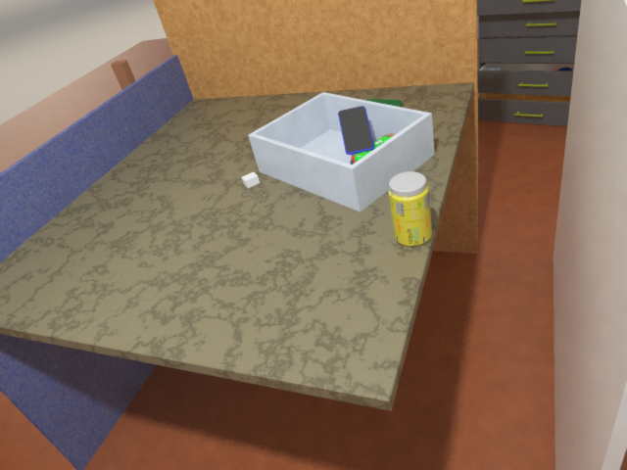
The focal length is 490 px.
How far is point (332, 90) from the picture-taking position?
6.019 ft

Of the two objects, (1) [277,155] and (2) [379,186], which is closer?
(2) [379,186]

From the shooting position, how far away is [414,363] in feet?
5.616

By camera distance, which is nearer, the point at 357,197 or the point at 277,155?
the point at 357,197

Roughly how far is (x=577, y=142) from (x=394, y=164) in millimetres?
494

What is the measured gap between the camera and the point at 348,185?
116.2cm

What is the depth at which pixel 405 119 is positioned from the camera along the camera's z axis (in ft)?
4.314

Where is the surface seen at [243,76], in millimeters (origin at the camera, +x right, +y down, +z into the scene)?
(-273, -617, 1927)

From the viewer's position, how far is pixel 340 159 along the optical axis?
140.5 centimetres

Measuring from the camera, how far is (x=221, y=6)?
177.4 centimetres

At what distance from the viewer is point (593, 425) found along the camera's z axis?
771 millimetres

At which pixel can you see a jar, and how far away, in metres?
(410, 209), 0.982 metres

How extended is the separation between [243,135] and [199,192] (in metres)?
0.344

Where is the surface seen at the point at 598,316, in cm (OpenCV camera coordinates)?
(45.3, 13.0, 78.7)

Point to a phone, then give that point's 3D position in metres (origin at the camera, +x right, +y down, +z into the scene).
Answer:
(356, 130), at (0.112, -0.274, 1.297)

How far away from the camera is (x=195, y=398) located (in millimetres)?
1789

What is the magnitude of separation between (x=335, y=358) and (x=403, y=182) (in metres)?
0.373

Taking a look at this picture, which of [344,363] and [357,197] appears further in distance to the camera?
[357,197]

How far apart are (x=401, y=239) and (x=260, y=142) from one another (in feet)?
1.718
